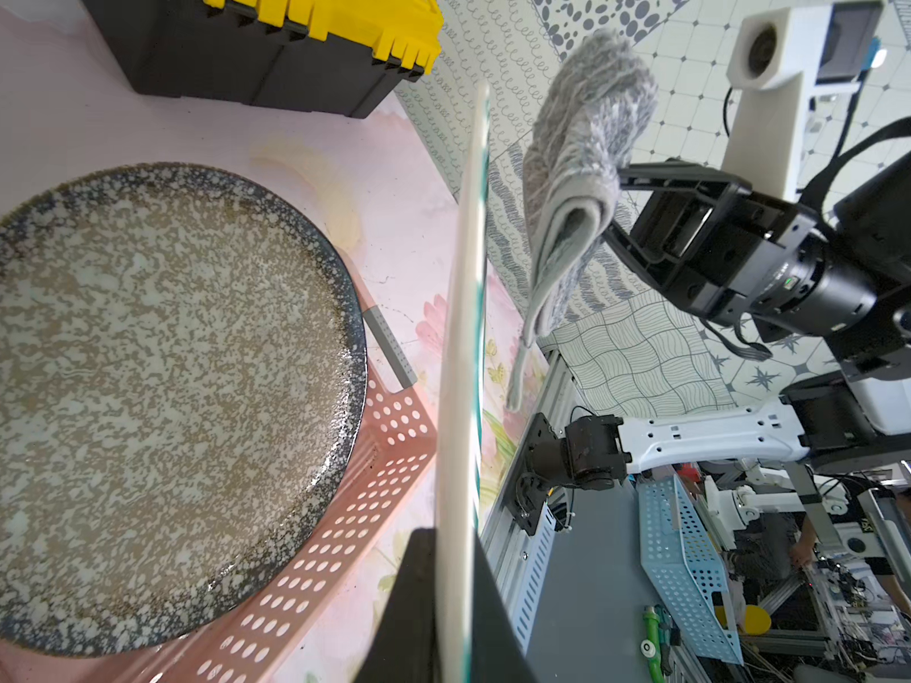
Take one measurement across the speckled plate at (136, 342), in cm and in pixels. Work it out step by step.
Physical size ~ 24.5 cm
Edge pixels: (134, 166), (134, 647)
Apparent size = 647 - 166 = 481 px
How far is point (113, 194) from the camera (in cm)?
19.5
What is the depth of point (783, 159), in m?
0.205
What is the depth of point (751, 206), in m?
0.209
